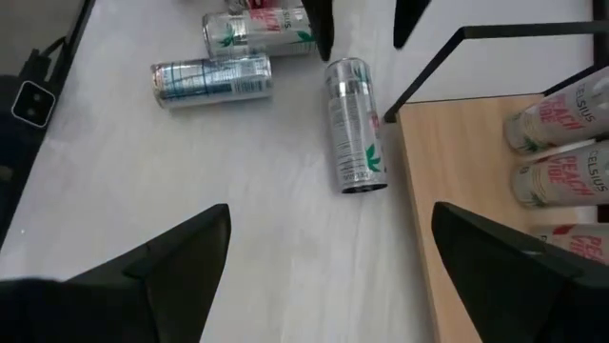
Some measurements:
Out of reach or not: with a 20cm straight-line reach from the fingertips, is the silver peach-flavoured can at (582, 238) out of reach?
yes
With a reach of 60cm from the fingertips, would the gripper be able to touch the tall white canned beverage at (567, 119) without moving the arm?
yes
